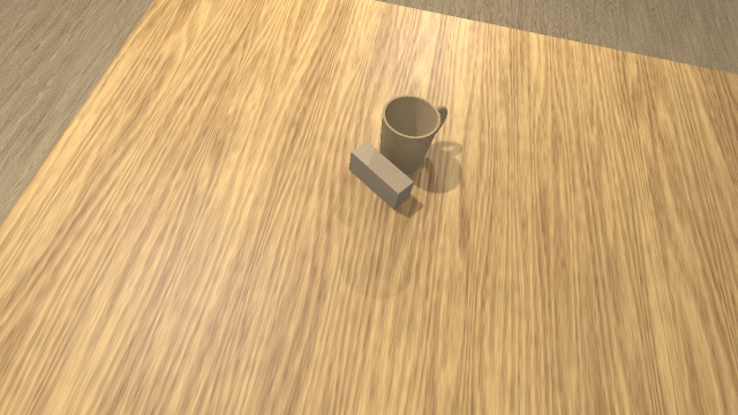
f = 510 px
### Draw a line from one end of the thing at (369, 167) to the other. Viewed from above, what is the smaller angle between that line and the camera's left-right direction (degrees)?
45 deg.

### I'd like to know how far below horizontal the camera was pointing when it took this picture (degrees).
56 deg.

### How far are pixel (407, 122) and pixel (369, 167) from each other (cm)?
10 cm.

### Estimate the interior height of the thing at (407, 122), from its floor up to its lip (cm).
8 cm.

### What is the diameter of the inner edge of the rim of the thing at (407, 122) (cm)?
7 cm.

